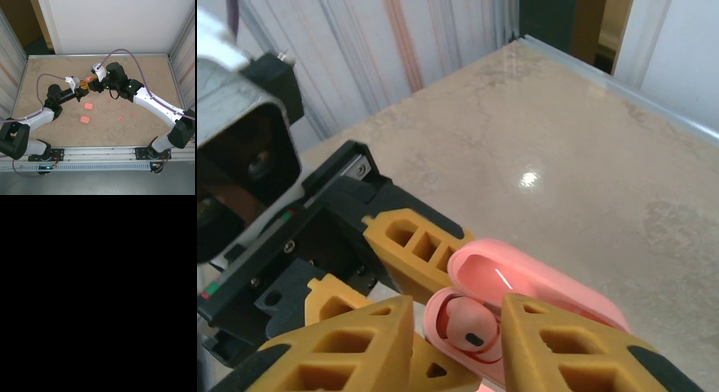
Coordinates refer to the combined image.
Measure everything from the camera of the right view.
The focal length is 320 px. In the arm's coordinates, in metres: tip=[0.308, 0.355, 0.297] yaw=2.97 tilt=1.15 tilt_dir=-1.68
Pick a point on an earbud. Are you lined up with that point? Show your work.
Earbud: at (470, 328)
Where the gripper would land if lowered straight down: (463, 322)
Gap right in the image ≈ 0.002 m
Gap up in the image ≈ -0.002 m
Image right, in the arm's axes = (cos(yaw), sin(yaw)) = (cos(2.97), sin(2.97)) = (-0.985, 0.171)
Image up, in the arm's axes = (-sin(yaw), cos(yaw)) = (-0.171, -0.985)
Move = gap right × image right + gap up × image up = 0.002 × (-0.985, 0.171) + (-0.002) × (-0.171, -0.985) = (-0.002, 0.002) m
New position = tip + move = (0.308, 0.355) + (-0.002, 0.002) = (0.306, 0.357) m
Length of the move = √((-0.002)² + 0.002²) = 0.003 m
Lined up (within 0.02 m)? 0.003 < 0.02, so yes
